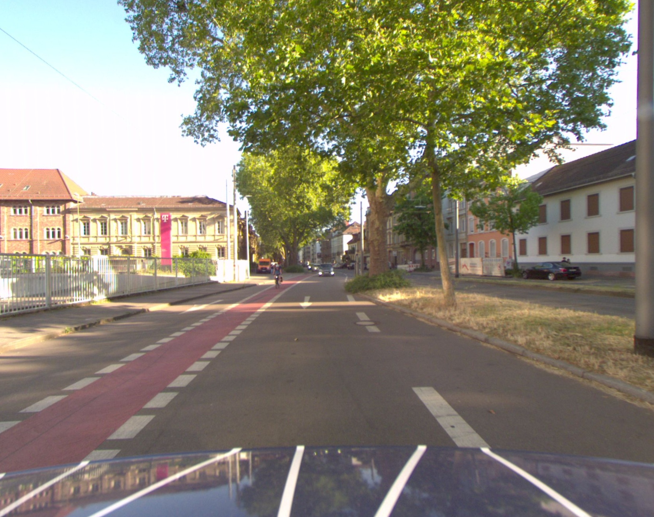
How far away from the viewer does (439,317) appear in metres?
9.39

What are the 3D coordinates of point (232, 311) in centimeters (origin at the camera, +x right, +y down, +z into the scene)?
(-349, 195, 1280)

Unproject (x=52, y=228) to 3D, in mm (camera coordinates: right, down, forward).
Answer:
(-41024, -4395, 50466)

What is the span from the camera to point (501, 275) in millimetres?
35600

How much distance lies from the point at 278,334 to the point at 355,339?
72.7 inches

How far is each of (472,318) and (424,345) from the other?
2.36 metres

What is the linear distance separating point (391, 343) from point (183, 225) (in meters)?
58.2

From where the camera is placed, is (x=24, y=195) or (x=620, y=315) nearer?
(x=620, y=315)

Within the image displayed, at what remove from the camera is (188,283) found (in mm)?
23117

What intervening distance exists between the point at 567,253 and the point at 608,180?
752 centimetres

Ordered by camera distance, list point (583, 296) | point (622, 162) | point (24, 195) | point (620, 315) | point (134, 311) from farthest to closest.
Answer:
point (24, 195), point (622, 162), point (583, 296), point (134, 311), point (620, 315)

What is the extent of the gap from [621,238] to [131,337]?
35494 millimetres

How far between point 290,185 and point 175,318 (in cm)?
1195

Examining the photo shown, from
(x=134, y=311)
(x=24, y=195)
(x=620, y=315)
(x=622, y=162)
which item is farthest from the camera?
(x=24, y=195)

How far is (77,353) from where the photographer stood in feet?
23.2

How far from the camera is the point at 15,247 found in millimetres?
49336

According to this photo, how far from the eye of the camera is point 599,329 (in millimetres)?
7600

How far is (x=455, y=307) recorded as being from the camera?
10.0m

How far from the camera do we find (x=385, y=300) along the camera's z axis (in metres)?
13.6

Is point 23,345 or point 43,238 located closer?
point 23,345

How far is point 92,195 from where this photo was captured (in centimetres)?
5541

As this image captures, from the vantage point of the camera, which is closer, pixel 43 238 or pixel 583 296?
pixel 583 296

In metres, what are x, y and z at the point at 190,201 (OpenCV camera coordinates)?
(-21.89, -8.92, 55.58)
